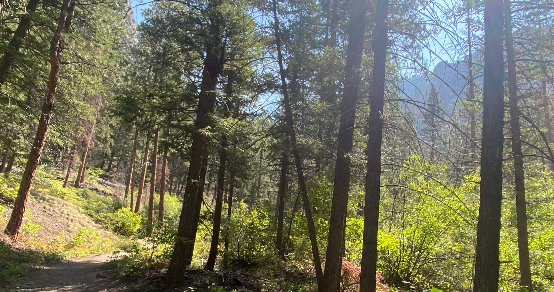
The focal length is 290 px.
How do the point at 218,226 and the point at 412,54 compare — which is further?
the point at 218,226

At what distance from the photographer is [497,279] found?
4426 mm

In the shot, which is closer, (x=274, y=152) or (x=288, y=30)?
(x=288, y=30)

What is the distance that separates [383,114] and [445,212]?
4249 millimetres

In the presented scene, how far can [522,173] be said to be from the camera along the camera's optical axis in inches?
336

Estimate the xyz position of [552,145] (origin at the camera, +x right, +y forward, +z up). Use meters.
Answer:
(8.92, 9.35, 0.00)

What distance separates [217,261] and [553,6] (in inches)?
496

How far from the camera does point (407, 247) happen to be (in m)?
8.95

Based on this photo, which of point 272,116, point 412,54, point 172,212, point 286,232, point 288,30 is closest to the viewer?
point 412,54

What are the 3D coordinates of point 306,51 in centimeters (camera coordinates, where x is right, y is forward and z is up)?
(83, 806, 262)

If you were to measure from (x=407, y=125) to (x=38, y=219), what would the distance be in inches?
612

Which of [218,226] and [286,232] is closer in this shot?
[218,226]

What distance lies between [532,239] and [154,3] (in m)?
16.8

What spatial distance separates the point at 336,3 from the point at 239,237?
29.0ft

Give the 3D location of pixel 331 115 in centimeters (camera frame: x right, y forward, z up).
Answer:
(155, 819, 86)

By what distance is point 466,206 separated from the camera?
13.7 ft

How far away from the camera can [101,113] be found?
68.1 feet

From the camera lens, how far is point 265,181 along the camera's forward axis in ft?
66.7

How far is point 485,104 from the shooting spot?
493 centimetres

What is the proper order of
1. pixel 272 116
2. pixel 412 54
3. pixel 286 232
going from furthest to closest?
pixel 286 232
pixel 272 116
pixel 412 54

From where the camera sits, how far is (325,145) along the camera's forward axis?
8.93 m

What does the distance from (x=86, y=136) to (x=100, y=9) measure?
9271 mm

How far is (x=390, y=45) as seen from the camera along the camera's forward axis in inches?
266
